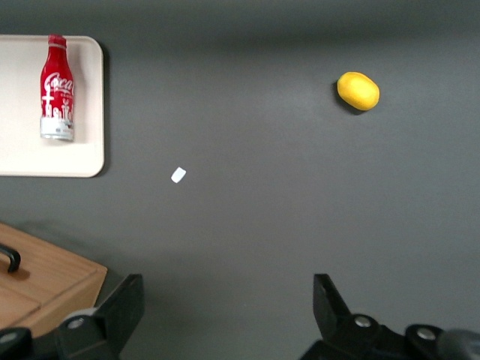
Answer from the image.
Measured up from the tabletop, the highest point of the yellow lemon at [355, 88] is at 55 mm.
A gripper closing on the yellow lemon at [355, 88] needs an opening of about 52 mm.
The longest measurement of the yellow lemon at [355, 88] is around 81 mm.
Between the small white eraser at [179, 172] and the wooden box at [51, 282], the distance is 278 mm.
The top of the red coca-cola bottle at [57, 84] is 48 mm above the tabletop.
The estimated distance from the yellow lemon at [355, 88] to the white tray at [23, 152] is 643 mm.
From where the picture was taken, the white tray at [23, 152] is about 567 mm away.
